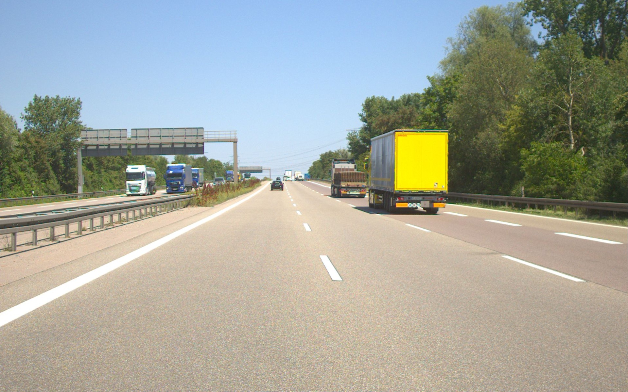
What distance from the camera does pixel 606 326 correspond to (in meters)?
12.1

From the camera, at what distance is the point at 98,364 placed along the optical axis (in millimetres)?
9300

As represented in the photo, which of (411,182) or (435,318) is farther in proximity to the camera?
(411,182)

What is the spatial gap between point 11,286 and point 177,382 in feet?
27.0

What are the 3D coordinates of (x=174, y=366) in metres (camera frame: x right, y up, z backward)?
(-1.12, -1.42, -9.17)

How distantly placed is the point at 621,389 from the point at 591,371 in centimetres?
89

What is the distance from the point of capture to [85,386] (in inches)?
325

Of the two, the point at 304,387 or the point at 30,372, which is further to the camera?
the point at 30,372

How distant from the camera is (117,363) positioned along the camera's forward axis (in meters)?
9.30

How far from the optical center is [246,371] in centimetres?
895

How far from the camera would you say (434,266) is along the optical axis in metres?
20.3

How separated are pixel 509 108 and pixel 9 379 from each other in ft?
239

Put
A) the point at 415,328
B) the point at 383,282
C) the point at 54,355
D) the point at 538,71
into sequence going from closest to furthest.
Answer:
the point at 54,355, the point at 415,328, the point at 383,282, the point at 538,71

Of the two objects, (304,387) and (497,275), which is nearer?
(304,387)

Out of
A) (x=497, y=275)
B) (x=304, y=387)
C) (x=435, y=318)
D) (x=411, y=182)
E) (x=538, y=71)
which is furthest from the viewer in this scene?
(x=538, y=71)

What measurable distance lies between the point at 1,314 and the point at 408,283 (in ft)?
21.9

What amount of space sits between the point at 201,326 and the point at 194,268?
7.79 metres

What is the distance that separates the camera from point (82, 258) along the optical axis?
2189 cm

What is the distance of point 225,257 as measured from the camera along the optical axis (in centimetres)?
2251

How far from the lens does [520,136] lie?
7166cm

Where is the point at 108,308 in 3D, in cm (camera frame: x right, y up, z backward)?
(-244, -139, -1346)

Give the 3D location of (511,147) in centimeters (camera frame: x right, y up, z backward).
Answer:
(1419, 313, -7969)

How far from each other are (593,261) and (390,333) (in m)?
11.7
